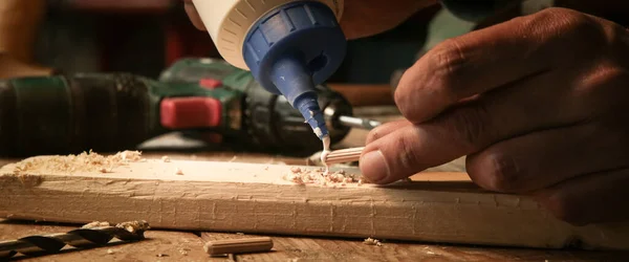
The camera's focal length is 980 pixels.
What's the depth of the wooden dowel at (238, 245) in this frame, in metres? Roughly 0.453 m
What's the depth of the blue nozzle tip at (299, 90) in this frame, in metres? Roughly 0.478 m
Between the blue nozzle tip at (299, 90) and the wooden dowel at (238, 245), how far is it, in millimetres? Roughly 82 mm
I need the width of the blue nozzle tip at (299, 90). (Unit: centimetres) Roughly 1.5 cm
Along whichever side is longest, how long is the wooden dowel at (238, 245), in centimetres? Roughly 3.2 cm
